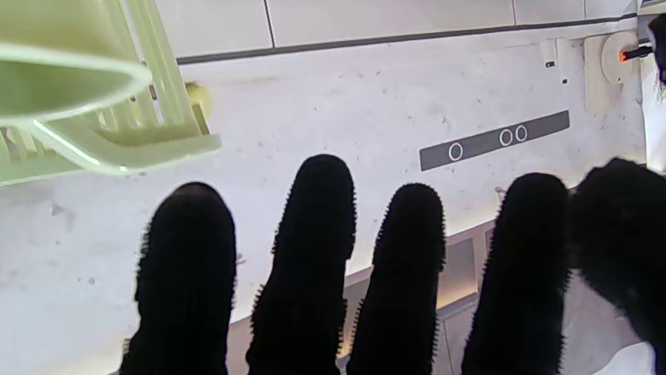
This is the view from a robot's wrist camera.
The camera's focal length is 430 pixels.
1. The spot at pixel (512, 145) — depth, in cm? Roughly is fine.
78 cm
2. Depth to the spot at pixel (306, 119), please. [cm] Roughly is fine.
58 cm
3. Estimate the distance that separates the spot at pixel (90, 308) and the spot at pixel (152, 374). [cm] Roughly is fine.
48 cm
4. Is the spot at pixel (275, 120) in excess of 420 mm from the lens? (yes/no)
yes
